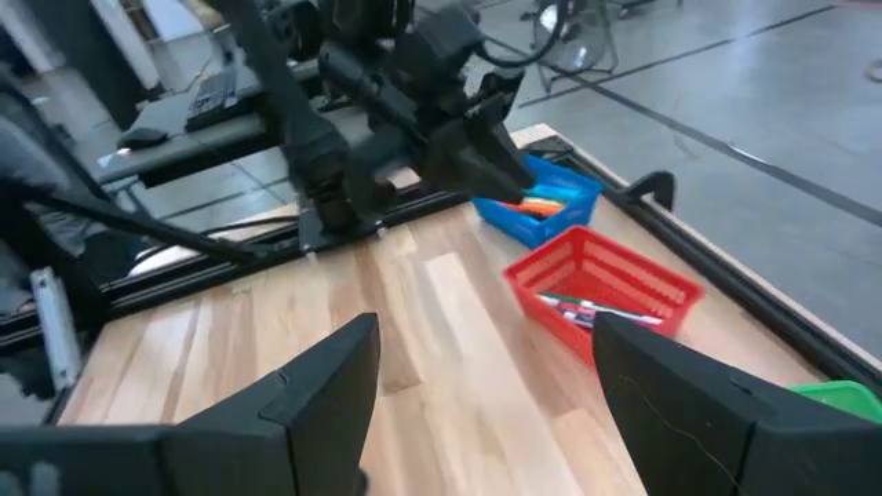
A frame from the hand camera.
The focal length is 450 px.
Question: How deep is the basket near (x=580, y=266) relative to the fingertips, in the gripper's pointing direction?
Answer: roughly 14.8 inches

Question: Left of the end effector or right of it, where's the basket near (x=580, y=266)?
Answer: right

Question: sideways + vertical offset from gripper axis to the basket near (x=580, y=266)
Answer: 5.8 inches to the right, 5.5 inches down

